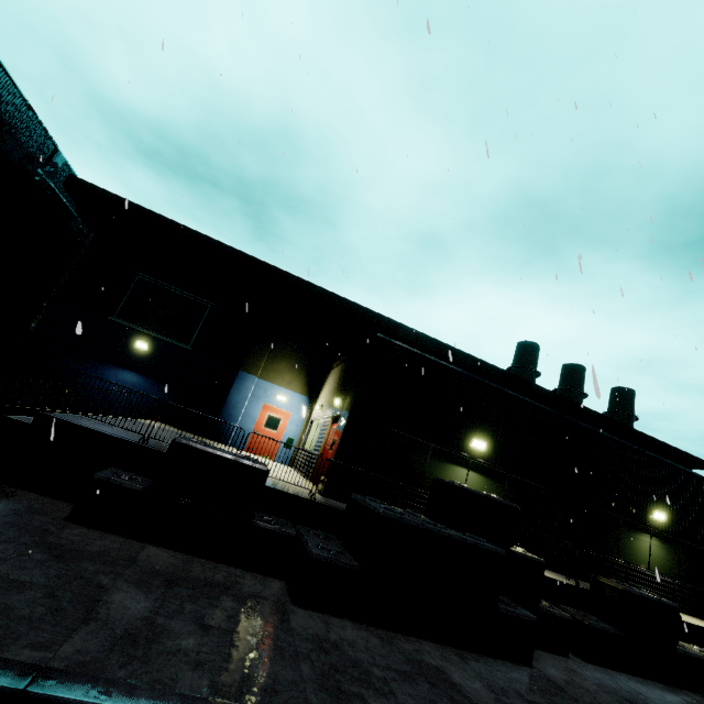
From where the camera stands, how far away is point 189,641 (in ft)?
13.2

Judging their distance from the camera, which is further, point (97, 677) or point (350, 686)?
point (350, 686)

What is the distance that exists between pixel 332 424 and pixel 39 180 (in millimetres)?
11314

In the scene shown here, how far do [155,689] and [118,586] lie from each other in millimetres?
1943

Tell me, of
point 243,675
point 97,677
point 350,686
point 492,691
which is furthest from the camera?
point 492,691

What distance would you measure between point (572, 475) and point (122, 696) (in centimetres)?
1339

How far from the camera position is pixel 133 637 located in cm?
379

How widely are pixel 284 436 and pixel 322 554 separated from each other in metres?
11.8

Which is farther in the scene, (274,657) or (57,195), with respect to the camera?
(274,657)

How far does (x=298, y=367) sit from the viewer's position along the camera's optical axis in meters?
18.5

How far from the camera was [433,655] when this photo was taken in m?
5.87

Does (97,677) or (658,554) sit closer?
(97,677)

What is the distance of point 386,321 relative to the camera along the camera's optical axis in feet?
64.9

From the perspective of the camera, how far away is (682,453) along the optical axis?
2422cm

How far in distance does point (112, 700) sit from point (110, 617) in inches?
50.8

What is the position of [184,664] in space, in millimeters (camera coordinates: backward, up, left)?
(-3643, -3238, 1736)

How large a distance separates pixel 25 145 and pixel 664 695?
35293mm

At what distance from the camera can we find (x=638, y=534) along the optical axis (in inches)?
509

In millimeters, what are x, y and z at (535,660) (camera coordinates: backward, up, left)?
(-7230, -6338, -3762)

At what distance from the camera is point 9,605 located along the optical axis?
3.61 metres

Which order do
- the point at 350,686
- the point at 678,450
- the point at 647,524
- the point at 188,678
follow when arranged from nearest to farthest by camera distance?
the point at 188,678
the point at 350,686
the point at 647,524
the point at 678,450

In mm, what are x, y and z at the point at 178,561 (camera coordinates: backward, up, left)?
(-6008, -3577, 2957)

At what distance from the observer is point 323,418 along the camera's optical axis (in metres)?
15.0
